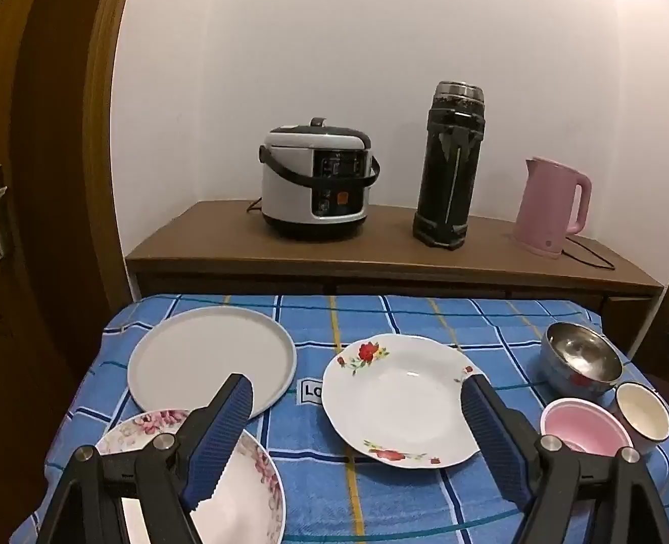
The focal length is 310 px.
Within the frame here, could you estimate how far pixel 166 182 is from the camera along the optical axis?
23.58 inches

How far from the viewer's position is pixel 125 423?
0.665 feet

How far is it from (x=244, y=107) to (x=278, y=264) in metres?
0.508

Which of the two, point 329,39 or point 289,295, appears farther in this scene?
point 329,39

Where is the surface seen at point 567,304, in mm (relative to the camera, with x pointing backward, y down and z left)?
(-510, 58, -479)

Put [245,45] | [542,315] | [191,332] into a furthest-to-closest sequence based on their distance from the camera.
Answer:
[245,45], [542,315], [191,332]

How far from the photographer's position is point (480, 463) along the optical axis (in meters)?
0.222

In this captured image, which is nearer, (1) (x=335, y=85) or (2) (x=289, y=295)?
(2) (x=289, y=295)

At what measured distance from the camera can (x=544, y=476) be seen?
5.1cm

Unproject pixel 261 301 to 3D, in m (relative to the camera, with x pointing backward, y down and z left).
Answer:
(-0.449, 0.042, 0.108)

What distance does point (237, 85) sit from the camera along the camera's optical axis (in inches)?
27.16

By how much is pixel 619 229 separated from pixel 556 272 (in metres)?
0.652

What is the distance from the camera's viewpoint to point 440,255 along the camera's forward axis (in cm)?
55.2

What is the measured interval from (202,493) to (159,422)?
21.2 centimetres

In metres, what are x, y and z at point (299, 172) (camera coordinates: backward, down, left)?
(-0.493, -0.164, 0.058)

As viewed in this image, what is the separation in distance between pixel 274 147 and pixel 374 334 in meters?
0.351

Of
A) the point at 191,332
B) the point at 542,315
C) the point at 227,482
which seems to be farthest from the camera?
the point at 542,315

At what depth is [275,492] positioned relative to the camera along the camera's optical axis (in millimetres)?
180

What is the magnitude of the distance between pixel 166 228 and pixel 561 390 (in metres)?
0.748

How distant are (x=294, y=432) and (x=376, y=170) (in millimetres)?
472

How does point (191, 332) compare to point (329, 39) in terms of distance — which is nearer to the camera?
point (191, 332)

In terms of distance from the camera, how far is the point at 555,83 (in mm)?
676

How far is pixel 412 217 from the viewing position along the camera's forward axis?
0.783 metres
